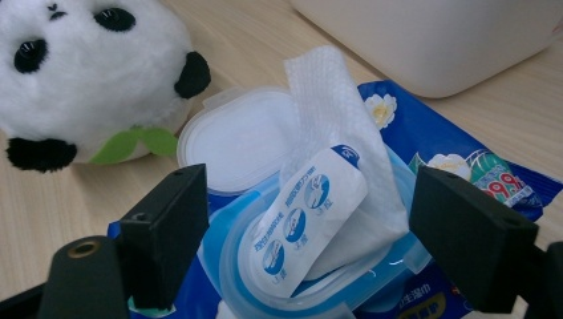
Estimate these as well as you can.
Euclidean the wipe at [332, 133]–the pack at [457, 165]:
6.0 centimetres
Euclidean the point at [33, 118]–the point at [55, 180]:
8.1 centimetres
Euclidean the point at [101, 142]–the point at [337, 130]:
14.9 centimetres
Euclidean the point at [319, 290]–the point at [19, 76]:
19.4 centimetres
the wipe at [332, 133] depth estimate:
13.6 centimetres
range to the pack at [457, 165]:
13.3 centimetres
